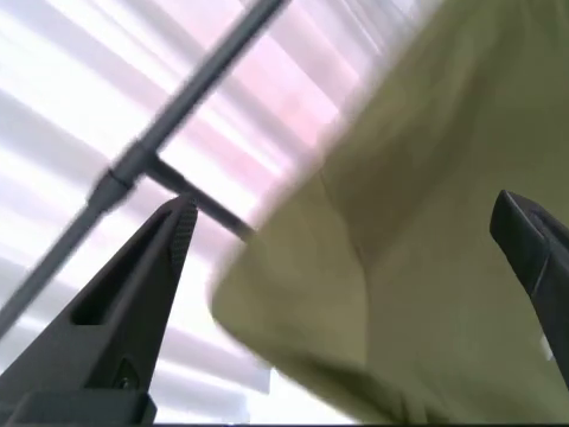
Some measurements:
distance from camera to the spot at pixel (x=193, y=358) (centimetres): 144
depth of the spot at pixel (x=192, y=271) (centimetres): 126
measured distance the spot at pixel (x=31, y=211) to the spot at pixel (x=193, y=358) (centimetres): 74
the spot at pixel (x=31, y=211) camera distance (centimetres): 106
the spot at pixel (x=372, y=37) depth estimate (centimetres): 117
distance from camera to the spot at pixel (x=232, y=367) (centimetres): 155
